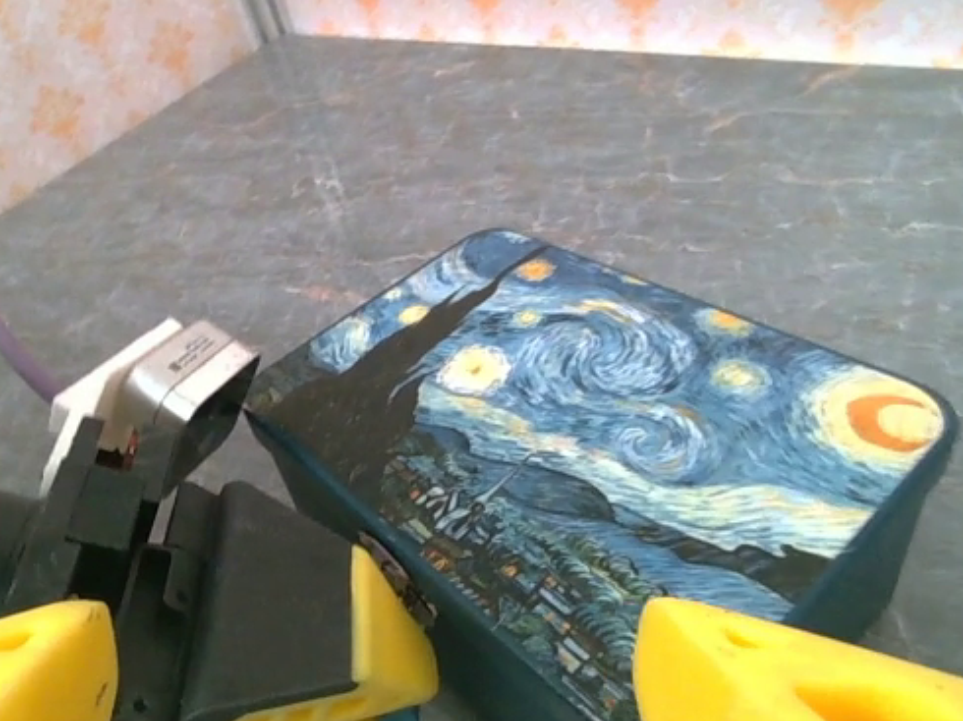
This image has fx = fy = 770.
Left or right of the gripper: the box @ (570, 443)? right
What is the projected distance from the fingertips to the box along the approach direction in inches? Just the number. 4.5
